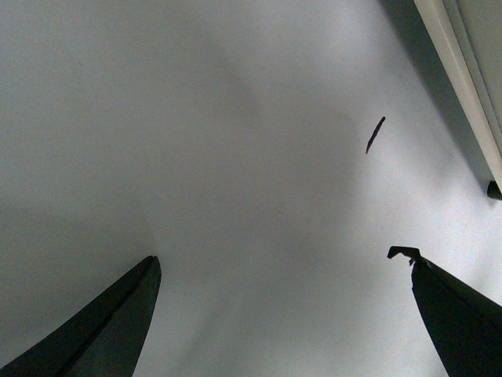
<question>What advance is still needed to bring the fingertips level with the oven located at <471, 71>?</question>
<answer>2.9 inches.</answer>
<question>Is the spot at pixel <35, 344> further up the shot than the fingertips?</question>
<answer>No.</answer>
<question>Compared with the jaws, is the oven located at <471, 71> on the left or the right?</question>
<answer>Right.</answer>
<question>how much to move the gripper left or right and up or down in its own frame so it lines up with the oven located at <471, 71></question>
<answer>Right: 3.6 inches; up: 1.8 inches.</answer>
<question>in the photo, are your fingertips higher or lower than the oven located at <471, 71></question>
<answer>Lower.</answer>
